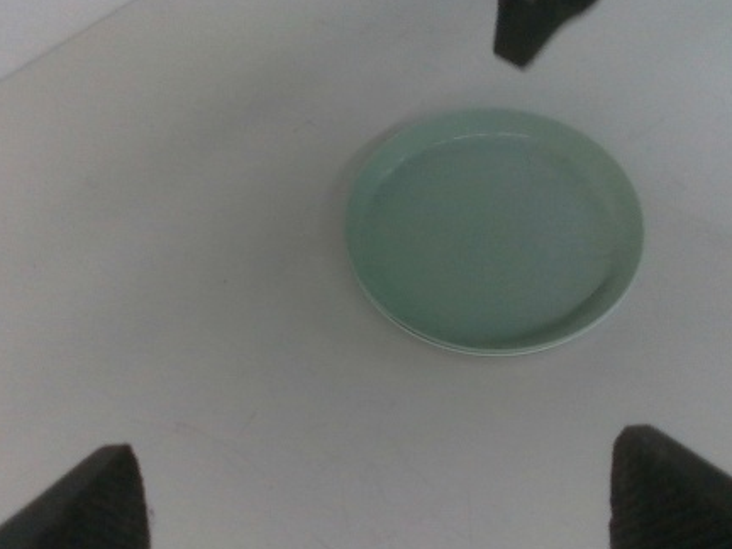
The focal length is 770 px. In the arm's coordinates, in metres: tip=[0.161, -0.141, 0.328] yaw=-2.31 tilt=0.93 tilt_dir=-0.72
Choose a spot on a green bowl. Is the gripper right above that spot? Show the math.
Green bowl: at (492, 226)
Spot straight below the gripper: below the image
Error right in the image ≈ 0.078 m
Error up in the image ≈ 0.284 m
Image right, in the arm's axes = (cos(yaw), sin(yaw)) = (cos(-2.31), sin(-2.31)) = (-0.674, -0.739)
Image up, in the arm's axes = (-sin(yaw), cos(yaw)) = (0.739, -0.674)
Move = error right · image right + error up · image up = 0.078 · (-0.674, -0.739) + 0.284 · (0.739, -0.674) = (0.157, -0.249) m
Goal = tip + move = (0.161, -0.141) + (0.157, -0.249) = (0.318, -0.390) m
Length of the move = √(0.157² + (-0.249)²) = 0.294 m
Lined up (within 0.02 m)? 0.294 ≥ 0.02, so no
